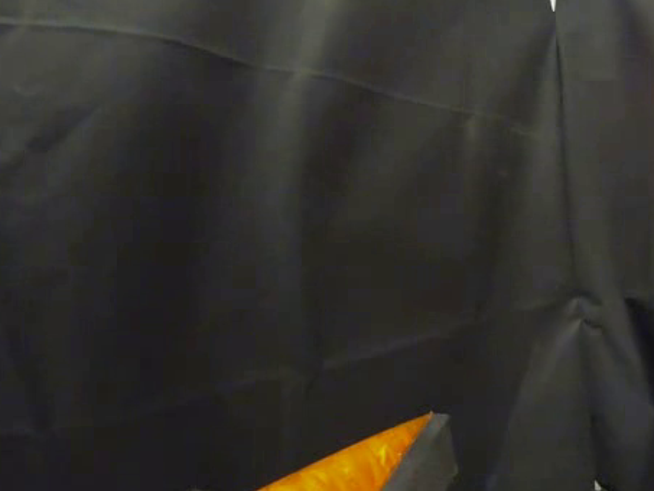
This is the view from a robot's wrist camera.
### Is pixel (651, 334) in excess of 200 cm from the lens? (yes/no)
no

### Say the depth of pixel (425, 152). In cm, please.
Close to 73.6 cm.

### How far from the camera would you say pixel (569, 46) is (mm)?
I'd say 966 mm.

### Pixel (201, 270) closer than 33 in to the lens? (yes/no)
yes

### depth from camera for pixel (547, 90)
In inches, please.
Close to 38.0 in.

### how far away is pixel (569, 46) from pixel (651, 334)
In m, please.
roughly 0.860 m

